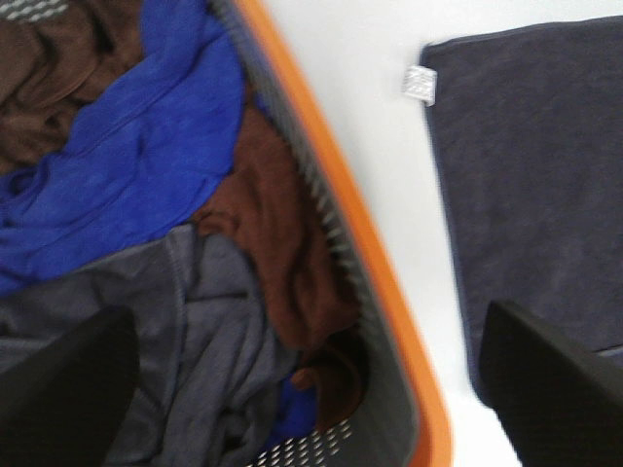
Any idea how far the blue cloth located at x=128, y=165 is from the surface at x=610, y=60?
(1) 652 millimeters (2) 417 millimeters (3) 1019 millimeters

(2) 417 millimeters

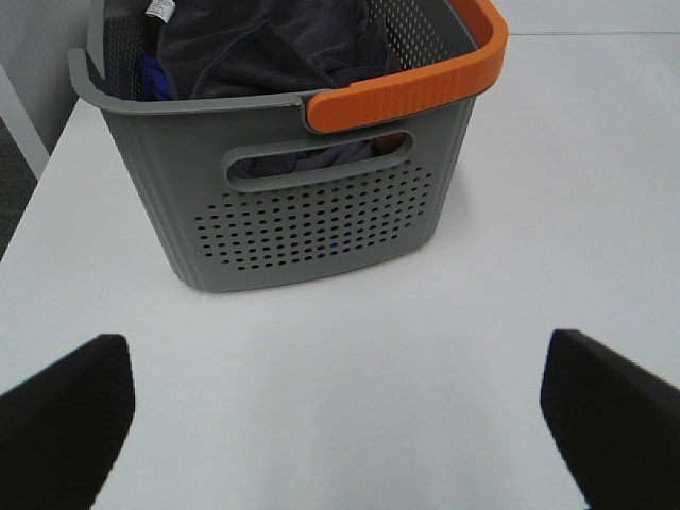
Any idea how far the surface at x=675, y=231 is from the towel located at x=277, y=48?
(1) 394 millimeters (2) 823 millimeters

(1) 394 millimeters

